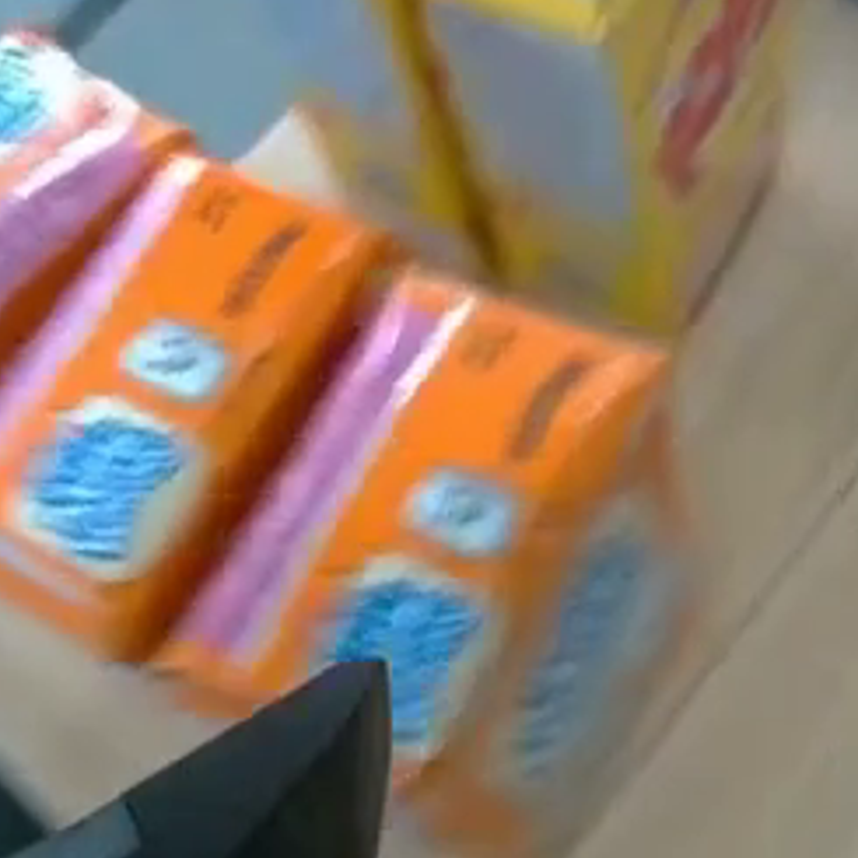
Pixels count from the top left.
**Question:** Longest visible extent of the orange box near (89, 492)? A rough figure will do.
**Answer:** About 0.07 metres.

